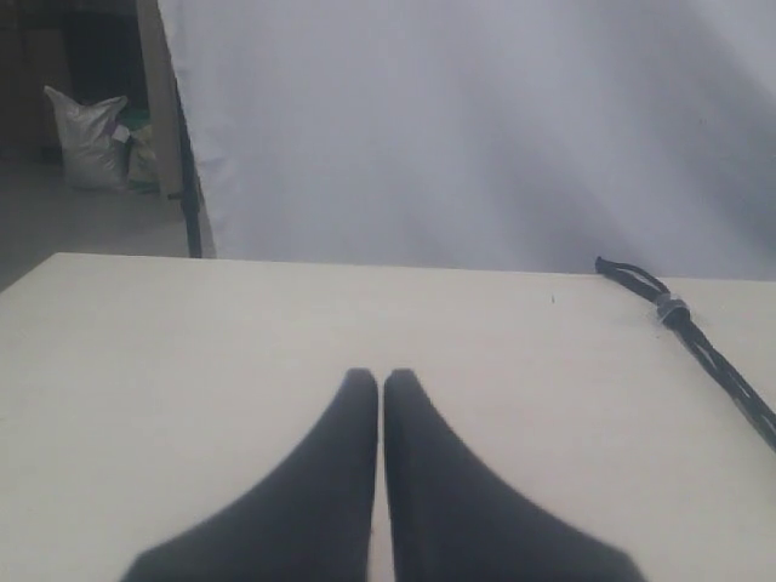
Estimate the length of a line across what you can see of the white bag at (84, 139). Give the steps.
Real size ~ 41.5 cm
Edges: (84, 187), (85, 106)
Size in the image = sqrt((85 - 84)**2 + (187 - 106)**2) = 81 px
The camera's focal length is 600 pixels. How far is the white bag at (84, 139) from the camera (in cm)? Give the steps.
Distance from the camera = focal length * real size / size in the image = 600 * 41.5 / 81 = 307.4 cm
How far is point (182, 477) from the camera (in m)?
0.402
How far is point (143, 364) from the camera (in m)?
0.529
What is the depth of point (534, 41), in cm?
88.5
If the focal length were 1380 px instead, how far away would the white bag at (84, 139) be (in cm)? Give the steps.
Distance from the camera = focal length * real size / size in the image = 1380 * 41.5 / 81 = 707.0 cm
